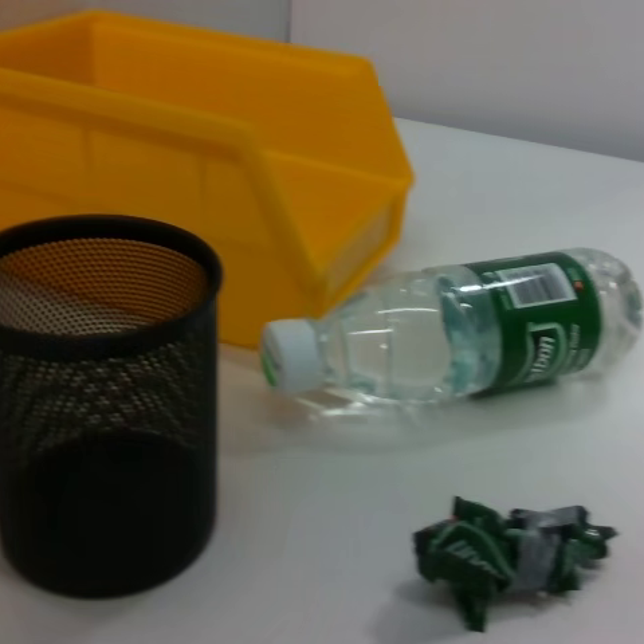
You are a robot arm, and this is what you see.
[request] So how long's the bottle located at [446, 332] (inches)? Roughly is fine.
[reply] Estimated 7 in.
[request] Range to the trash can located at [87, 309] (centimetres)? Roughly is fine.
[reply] The trash can located at [87, 309] sits about 30 cm away.
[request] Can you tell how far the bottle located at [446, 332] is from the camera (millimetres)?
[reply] Roughly 355 mm from the viewpoint.
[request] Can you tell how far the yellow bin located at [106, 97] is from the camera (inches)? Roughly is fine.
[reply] 14 in, roughly.
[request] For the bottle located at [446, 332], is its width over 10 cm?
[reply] no
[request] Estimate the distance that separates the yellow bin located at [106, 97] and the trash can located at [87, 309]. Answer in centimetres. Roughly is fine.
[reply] 11 cm
